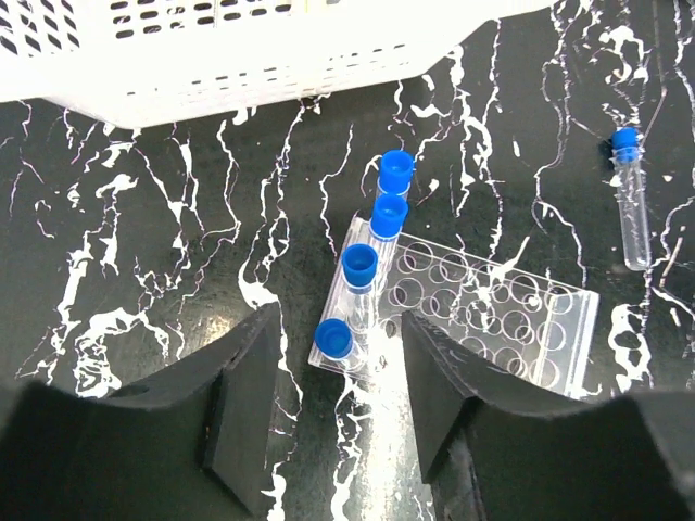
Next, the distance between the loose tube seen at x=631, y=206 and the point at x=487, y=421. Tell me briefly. Close to 260 mm.
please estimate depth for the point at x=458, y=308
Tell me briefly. 243 mm.
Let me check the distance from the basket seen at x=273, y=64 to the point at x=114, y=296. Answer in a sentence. My estimate is 155 mm.
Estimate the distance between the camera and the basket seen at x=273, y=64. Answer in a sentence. I'd say 146 mm.
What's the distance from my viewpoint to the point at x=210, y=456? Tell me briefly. About 69 mm.
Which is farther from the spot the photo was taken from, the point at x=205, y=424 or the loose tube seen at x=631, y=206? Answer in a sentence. That would be the loose tube seen at x=631, y=206.
